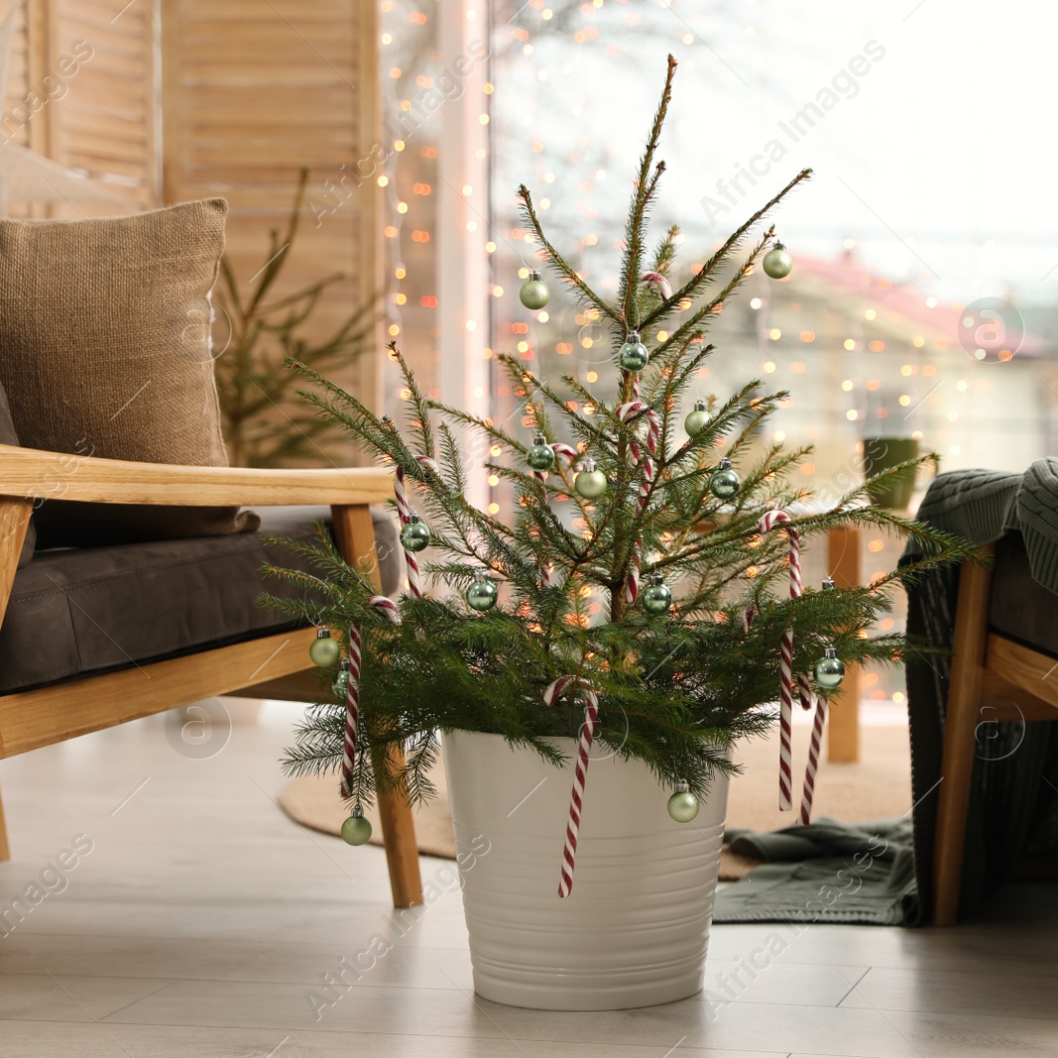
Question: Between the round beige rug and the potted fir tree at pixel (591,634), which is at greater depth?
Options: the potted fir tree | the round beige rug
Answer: the round beige rug

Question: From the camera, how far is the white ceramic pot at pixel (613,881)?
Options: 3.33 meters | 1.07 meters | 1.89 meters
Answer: 1.89 meters

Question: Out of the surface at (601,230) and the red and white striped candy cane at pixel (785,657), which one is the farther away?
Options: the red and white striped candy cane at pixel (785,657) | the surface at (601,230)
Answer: the surface at (601,230)

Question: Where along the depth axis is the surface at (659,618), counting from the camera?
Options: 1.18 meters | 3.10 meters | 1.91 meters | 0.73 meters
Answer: 1.91 meters

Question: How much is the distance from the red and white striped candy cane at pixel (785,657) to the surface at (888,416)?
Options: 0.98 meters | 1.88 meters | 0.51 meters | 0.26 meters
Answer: 1.88 meters

